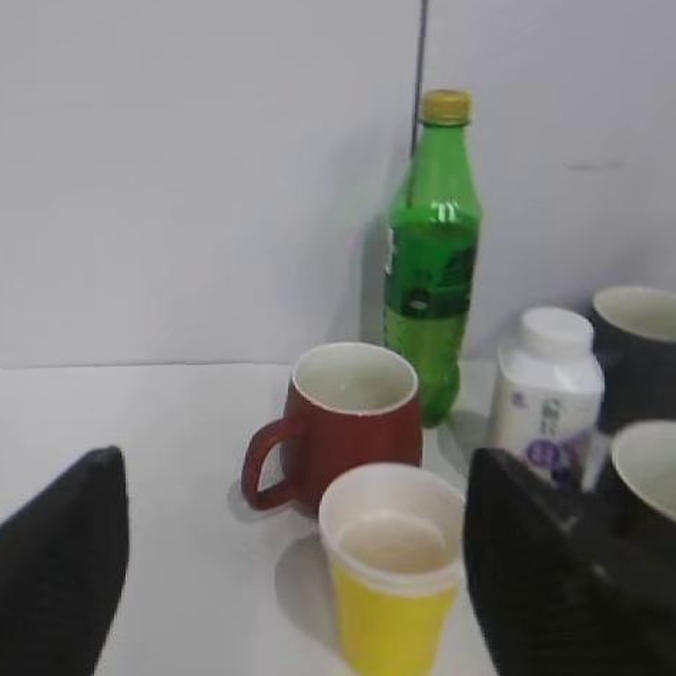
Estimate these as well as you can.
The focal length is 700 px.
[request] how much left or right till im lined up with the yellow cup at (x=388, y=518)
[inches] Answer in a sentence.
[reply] Seen from the wrist camera, the yellow cup at (x=388, y=518) is offset from the fingertips by 2.1 inches to the right.
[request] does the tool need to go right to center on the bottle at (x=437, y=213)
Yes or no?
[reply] yes
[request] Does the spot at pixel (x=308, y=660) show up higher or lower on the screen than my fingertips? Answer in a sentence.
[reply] The spot at pixel (x=308, y=660) is lower in the photo.
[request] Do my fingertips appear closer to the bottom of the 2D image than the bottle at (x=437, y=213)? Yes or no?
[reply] Yes.
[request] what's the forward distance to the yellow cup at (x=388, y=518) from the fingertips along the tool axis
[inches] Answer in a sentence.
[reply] The forward distance from the fingertips along the tool axis to the yellow cup at (x=388, y=518) is 7.9 inches.
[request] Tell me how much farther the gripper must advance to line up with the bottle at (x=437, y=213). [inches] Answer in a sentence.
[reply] Depth-wise, along the approach, the bottle at (x=437, y=213) lies in front of the fingers by 13.8 inches.
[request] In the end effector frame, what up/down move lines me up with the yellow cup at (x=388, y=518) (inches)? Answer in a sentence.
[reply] According to the wrist camera, the yellow cup at (x=388, y=518) sits relative to the claw's center line at 6.1 inches down.
